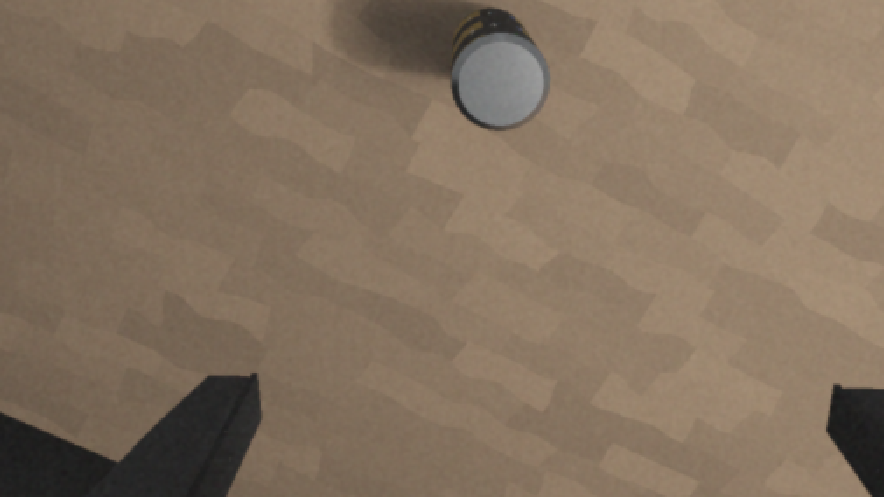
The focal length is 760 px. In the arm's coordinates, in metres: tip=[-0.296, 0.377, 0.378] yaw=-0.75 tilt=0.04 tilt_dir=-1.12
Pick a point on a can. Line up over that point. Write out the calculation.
Can: at (498, 70)
Where the gripper would land: (481, 72)
Gap right in the image: about 0.008 m
Gap up in the image: about 0.000 m
Image right, in the arm's axes = (cos(yaw), sin(yaw)) = (cos(-0.75), sin(-0.75)) = (0.732, -0.682)
Image up, in the arm's axes = (-sin(yaw), cos(yaw)) = (0.682, 0.732)
Move = gap right * image right + gap up * image up = 0.008 * (0.732, -0.682) + 0.000 * (0.682, 0.732) = (0.006, -0.005) m
Goal = tip + move = (-0.296, 0.377) + (0.006, -0.005) = (-0.290, 0.372) m
Distance to move = sqrt(0.006^2 + (-0.005)^2) = 0.008 m
Lined up to begin with (within 0.02 m)? 0.008 < 0.02, so yes
